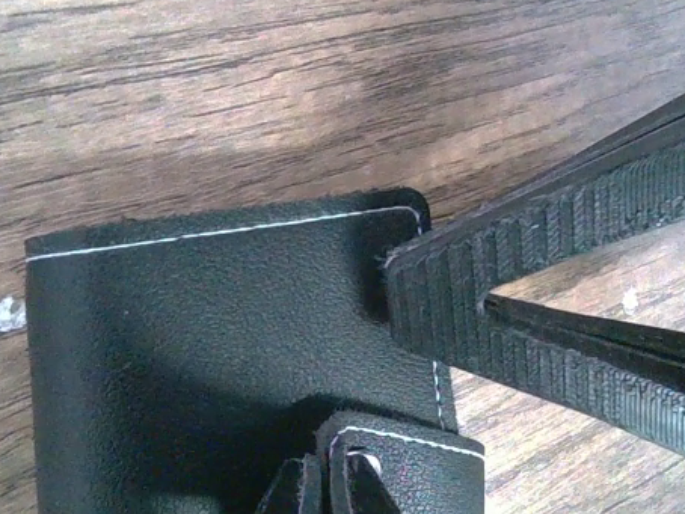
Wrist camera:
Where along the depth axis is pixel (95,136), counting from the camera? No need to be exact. 10 cm
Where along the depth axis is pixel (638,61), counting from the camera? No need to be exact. 15 cm
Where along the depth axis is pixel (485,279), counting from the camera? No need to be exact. 9 cm
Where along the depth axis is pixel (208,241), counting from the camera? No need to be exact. 9 cm
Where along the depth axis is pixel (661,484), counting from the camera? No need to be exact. 16 cm
